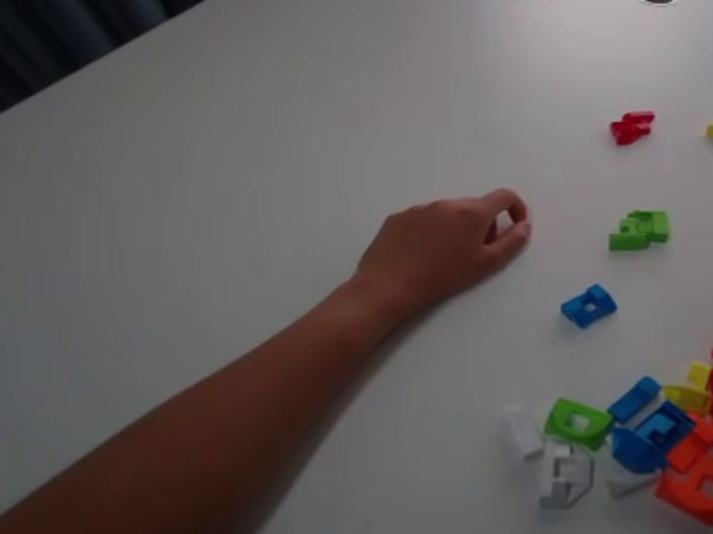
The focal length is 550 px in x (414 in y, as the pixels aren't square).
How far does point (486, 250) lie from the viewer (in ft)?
1.403

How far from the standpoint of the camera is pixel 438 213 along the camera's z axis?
439 millimetres

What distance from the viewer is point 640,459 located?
308mm

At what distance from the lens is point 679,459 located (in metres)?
0.310

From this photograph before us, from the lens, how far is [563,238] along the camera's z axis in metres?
0.454

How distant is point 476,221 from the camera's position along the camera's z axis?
431 millimetres

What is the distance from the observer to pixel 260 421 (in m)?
0.393

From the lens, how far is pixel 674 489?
30.3cm
